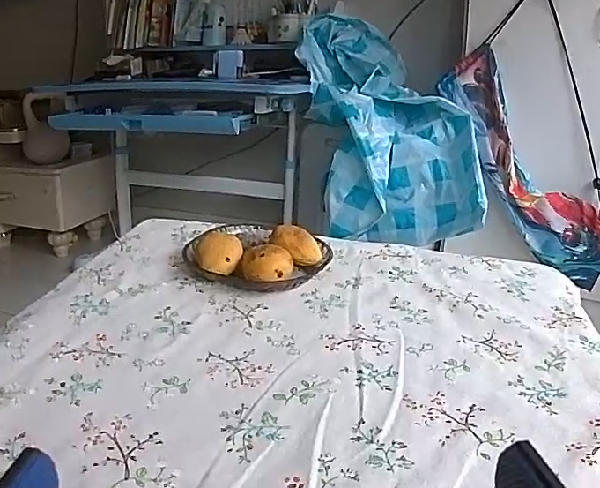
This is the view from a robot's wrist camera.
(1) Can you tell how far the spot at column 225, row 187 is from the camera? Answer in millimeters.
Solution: Approximately 1721 mm
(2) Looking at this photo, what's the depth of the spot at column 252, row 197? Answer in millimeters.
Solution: Approximately 1752 mm
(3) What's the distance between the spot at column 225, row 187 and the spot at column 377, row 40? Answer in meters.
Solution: Approximately 0.663 m
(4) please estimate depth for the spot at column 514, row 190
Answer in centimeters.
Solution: Approximately 132.1 cm
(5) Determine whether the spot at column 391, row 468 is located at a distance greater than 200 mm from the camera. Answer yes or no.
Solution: Yes
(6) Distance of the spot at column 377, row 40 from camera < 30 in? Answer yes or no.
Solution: No
